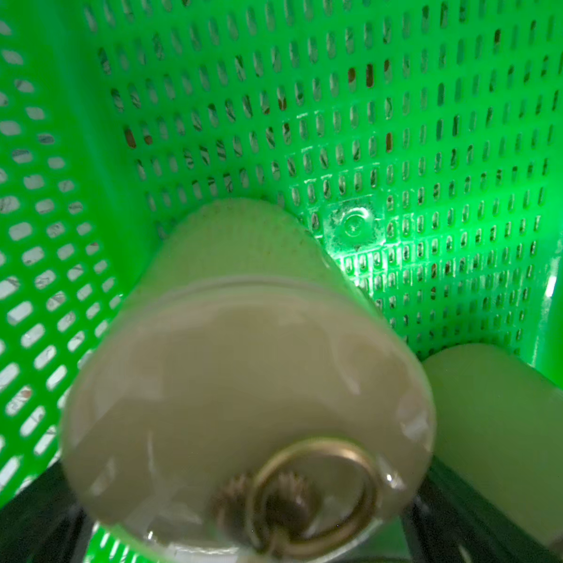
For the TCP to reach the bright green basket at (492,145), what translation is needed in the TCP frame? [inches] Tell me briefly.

Looks like 3.7 inches right, 3.0 inches up and 2.8 inches forward.

